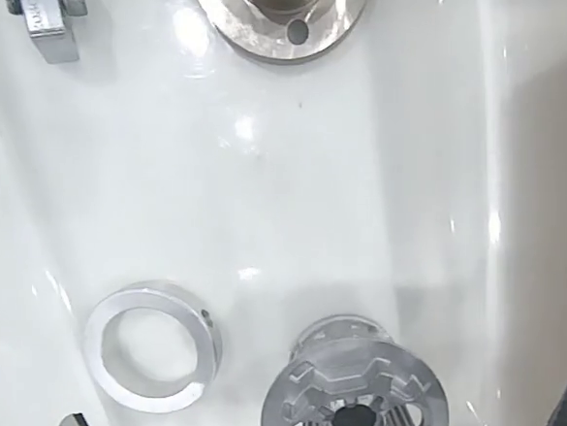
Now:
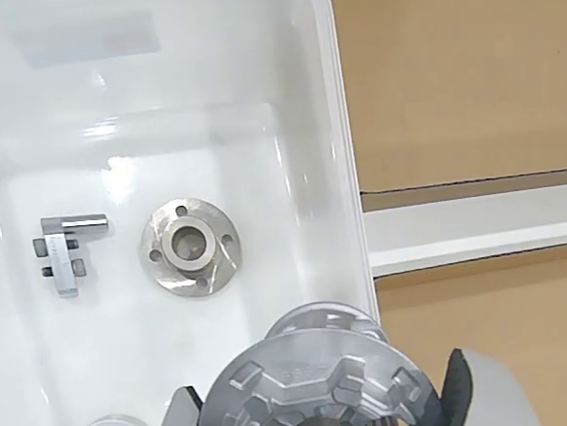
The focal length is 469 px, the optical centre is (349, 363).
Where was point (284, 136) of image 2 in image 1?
out of view
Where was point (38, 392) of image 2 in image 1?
[29, 235]
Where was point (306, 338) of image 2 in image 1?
moved
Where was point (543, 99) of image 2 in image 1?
out of view
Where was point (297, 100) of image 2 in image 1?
out of view
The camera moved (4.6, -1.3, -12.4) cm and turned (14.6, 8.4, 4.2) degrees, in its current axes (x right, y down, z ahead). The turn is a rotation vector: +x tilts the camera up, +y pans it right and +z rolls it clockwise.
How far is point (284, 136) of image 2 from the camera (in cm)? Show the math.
Same point in image 1: out of view, so can't triangulate
Depth by eye ≈ 27.7 cm
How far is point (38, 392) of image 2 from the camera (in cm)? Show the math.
Same point in image 1: (29, 235)
Lens distortion: too large to triangulate
Depth by eye ≈ 27.5 cm
